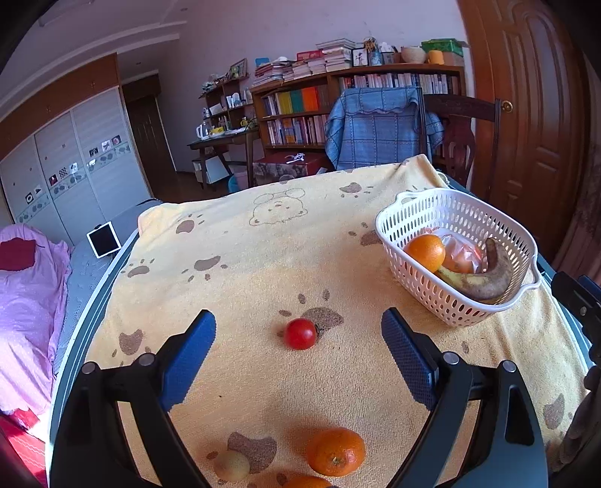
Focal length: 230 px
Q: Estimate the camera's range to the dark wooden chair at (464, 127). Use cm.
A: 72.5cm
Q: What's the length of the vector from the dark wooden chair at (464, 127) to the yellow towel at (263, 240)? Use cm.
A: 101.7cm
Q: Where along the depth axis is the browned banana at (484, 279), counting from the camera? Use cm.
A: 15.6cm
Q: In this picture, how far from the camera is the white basket at (417, 210)? Use cm.
A: 25.6cm
Q: Can you tell how far the red tomato at (300, 333) is from the camera? Use cm.
A: 19.2cm
Q: How far from the browned banana at (484, 279) is the tablet at (104, 238)? Use cm.
A: 150.7cm
